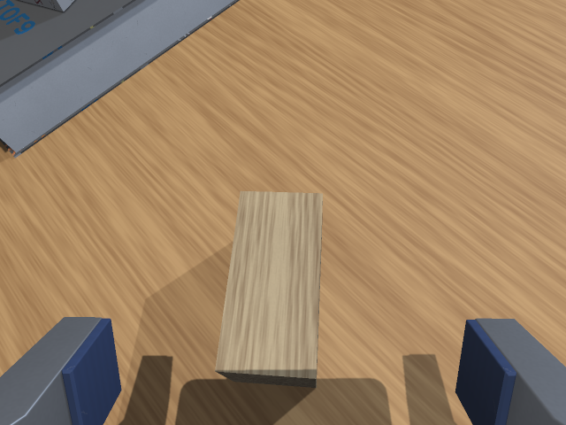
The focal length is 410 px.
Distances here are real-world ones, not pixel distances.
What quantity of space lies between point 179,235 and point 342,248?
7.1 cm

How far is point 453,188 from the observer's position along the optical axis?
182 mm

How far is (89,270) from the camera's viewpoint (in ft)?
0.579

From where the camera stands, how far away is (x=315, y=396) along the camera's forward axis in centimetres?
14.7

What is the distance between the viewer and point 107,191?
7.65 inches

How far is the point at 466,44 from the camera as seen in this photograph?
0.221 metres

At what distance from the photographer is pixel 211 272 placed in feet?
0.564

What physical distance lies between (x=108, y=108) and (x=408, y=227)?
6.45 inches

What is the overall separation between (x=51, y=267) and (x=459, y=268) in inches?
6.73

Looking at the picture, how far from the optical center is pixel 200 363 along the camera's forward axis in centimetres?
15.6

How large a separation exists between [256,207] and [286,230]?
1.4 centimetres

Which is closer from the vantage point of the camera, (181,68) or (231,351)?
(231,351)

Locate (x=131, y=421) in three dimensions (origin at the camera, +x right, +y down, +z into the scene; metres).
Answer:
(-0.054, 0.075, 0.148)

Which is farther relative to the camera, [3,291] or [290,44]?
[290,44]

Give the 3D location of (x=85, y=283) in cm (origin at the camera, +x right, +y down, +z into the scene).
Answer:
(-8.3, 3.0, 17.4)

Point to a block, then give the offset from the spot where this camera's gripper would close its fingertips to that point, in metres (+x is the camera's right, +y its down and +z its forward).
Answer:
(273, 290), offset (-0.004, -0.009, 0.035)

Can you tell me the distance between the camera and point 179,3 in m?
0.224
